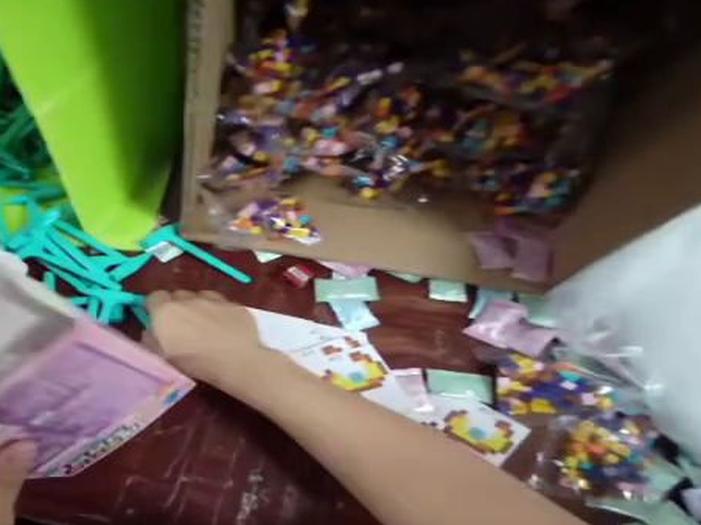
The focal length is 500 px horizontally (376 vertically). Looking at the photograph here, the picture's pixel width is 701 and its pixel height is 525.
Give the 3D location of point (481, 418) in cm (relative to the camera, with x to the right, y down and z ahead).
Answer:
(10.8, 17.2, 45.1)

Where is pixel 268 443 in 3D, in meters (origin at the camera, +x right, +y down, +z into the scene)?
(-0.056, 0.190, 0.380)

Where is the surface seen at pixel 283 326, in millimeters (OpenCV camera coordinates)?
(-54, 73, 448)

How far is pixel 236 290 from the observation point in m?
0.474

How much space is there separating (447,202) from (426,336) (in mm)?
181

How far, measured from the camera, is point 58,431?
22.2cm

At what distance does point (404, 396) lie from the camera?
44.0 cm

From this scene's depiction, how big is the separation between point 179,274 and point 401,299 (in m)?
0.209

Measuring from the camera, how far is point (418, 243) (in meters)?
0.541

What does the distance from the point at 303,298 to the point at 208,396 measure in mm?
153

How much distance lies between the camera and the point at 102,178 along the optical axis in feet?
1.397

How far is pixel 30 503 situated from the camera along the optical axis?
0.959 ft

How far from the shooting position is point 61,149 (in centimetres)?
35.8

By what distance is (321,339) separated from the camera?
45.0 cm

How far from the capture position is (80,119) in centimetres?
36.3
